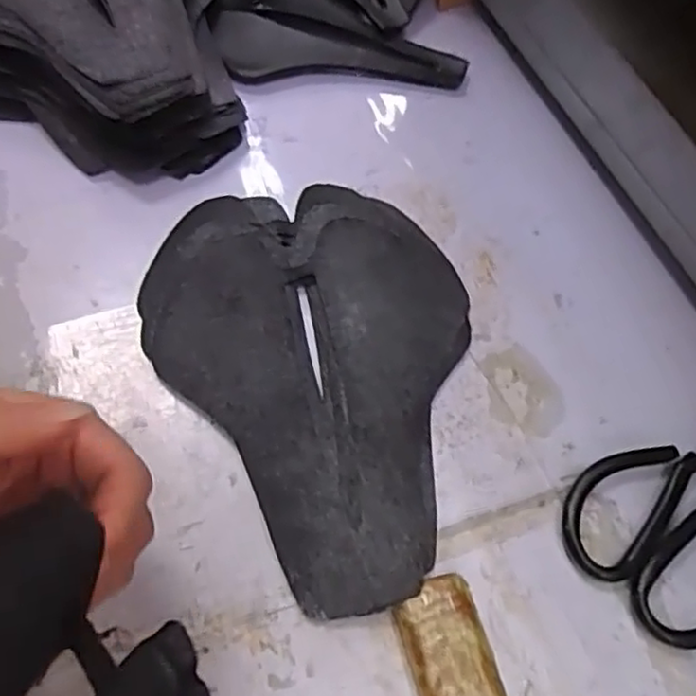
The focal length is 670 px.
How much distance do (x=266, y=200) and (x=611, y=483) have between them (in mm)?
291

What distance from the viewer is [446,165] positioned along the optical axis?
0.526 m

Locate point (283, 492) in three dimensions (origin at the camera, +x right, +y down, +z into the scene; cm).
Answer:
(-3.6, 8.0, 37.9)

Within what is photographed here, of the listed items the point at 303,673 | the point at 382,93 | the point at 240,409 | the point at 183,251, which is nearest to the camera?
the point at 303,673

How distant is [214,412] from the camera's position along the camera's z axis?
403 millimetres

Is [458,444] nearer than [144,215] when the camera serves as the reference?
Yes

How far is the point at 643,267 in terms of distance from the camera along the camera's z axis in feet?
1.609

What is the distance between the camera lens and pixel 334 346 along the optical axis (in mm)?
426

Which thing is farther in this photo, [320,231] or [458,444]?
[320,231]

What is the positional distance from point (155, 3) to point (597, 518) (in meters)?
0.467

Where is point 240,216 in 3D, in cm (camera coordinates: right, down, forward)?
(-7.7, -9.5, 47.3)

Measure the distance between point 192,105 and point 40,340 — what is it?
7.56 inches

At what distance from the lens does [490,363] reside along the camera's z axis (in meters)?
0.444

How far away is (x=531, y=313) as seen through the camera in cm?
46.8

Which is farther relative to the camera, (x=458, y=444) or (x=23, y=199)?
(x=23, y=199)

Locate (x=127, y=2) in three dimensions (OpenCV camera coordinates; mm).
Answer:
(-168, -264, 485)

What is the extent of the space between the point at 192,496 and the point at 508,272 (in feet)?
0.869

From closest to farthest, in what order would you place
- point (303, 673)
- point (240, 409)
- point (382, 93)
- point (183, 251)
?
point (303, 673), point (240, 409), point (183, 251), point (382, 93)

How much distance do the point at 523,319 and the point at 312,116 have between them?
0.753 ft

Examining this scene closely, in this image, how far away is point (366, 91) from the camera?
544 mm

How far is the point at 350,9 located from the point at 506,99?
0.155 metres

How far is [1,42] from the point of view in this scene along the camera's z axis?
46.5 centimetres

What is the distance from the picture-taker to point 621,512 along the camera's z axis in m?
0.411
